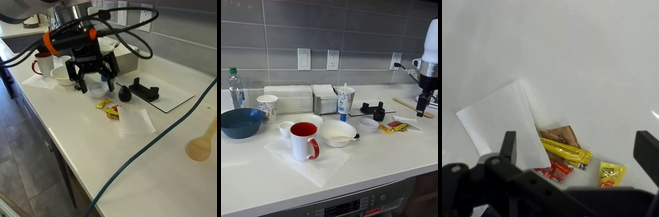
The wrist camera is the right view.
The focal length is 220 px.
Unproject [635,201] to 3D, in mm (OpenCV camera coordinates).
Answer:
(34, 37, 91)

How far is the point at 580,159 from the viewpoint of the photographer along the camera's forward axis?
30.1cm

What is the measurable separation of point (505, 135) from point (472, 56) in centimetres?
20.4

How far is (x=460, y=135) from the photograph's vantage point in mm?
350

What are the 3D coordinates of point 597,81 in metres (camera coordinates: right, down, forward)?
(0.058, -0.033, 0.283)

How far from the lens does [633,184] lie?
0.307 m

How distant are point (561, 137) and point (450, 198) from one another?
0.221 meters

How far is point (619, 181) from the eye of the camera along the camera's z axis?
0.308 meters

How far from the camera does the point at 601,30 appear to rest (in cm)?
26.7

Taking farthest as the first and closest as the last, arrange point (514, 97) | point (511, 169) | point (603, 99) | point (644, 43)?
point (514, 97) > point (603, 99) > point (644, 43) > point (511, 169)

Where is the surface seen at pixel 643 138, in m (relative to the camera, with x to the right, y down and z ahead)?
(0.062, 0.020, 0.153)

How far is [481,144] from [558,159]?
125 millimetres

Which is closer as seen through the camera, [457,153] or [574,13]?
[574,13]

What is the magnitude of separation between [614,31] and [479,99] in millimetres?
205

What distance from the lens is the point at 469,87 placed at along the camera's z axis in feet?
1.061

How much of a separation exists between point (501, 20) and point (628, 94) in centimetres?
18.8

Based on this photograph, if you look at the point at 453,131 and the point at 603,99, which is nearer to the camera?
the point at 603,99

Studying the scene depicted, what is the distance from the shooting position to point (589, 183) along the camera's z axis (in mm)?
319

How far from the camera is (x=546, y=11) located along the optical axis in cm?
27.4

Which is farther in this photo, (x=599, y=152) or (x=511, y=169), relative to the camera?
(x=599, y=152)

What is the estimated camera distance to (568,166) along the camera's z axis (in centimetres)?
31.1

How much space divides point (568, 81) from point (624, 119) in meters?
0.085

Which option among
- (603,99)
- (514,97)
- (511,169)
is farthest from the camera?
(514,97)
